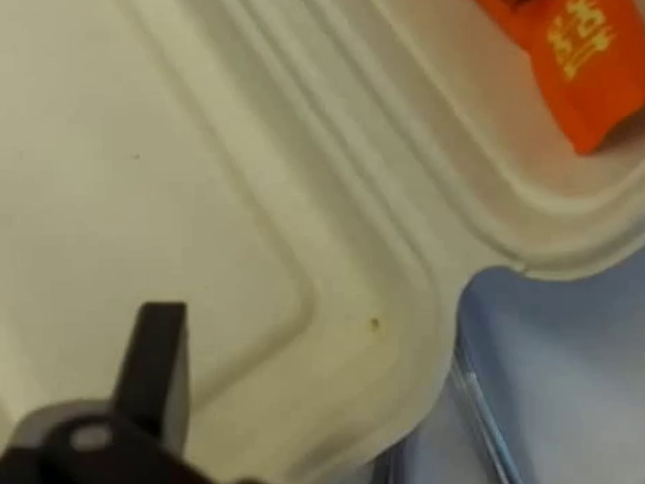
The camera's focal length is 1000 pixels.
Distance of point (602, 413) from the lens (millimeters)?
Roughly 300 mm from the viewpoint.
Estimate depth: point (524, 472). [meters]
Depth: 0.316 m.
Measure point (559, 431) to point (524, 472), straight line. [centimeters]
roughly 1.8 cm
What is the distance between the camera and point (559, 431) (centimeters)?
The depth is 30.9 cm.
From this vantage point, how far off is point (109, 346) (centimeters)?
Point (109, 346) sits about 27.0 cm away.
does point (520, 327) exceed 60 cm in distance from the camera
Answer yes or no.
no
